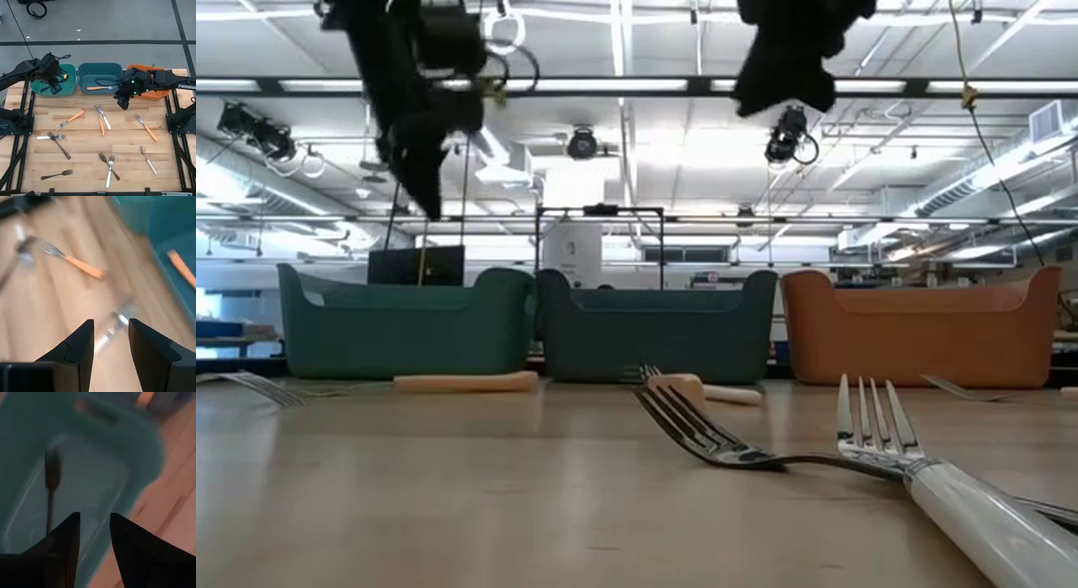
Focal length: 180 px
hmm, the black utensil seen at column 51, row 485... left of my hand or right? left
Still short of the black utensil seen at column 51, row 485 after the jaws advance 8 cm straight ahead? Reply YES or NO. YES
